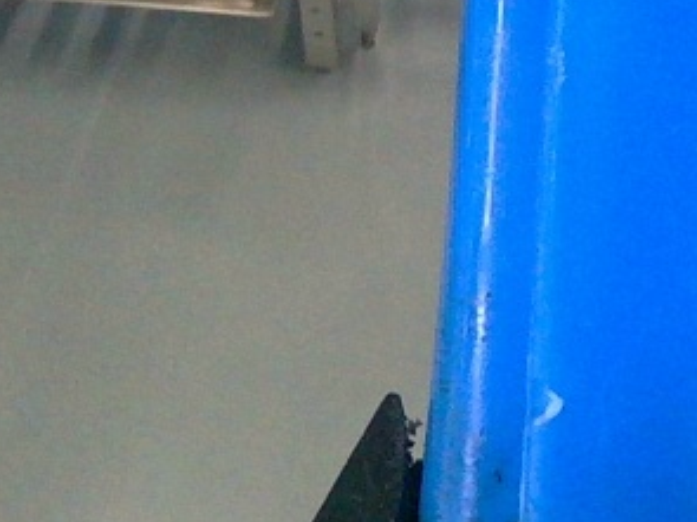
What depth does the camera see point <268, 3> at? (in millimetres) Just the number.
1265

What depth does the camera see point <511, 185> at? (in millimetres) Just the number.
69

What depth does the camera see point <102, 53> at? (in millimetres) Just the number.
1606

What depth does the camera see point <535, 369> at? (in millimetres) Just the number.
67

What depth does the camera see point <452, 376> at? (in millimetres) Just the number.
73

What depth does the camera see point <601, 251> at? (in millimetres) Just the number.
66

